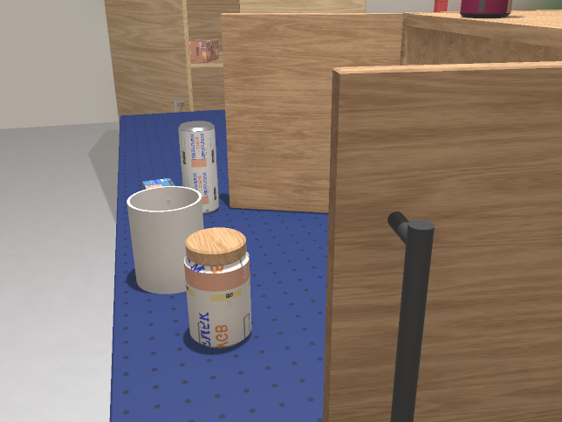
### Depth comparison between the can near [200, 162] and the mug near [163, 235]: which is farther? Reply in plain English.
That's the can.

### Quick one: depth of the jar near [218, 287]? (in cm) Reply in plain English.
Its depth is about 49.7 cm.

### what is distance of point [495, 27] to the camera
(in cm) Reply in plain English.
Close to 53.2 cm.

